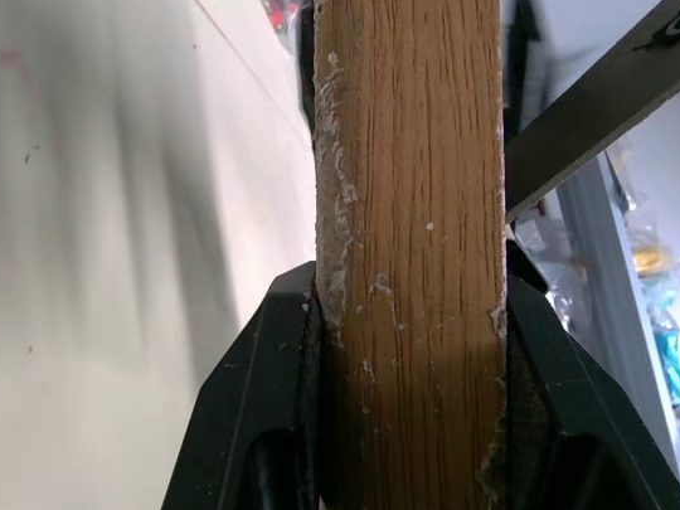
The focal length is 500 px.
Of the two, the point at <374, 57> and the point at <170, 224>, which is closest to the camera?
Answer: The point at <374, 57>, by the look of it.
Estimate how far the point at <170, 224> lies from the point at <469, 192> in the physical scene. In centimetres, please.
Answer: The distance is about 21.2 centimetres.
What depth does the camera see the point at <396, 482> at (centimetres)?
Answer: About 6.8 centimetres.
Tell me how far into the scene the point at <469, 192> sits, measured from the camera. In centimetres, please.
Answer: About 7.1 centimetres.
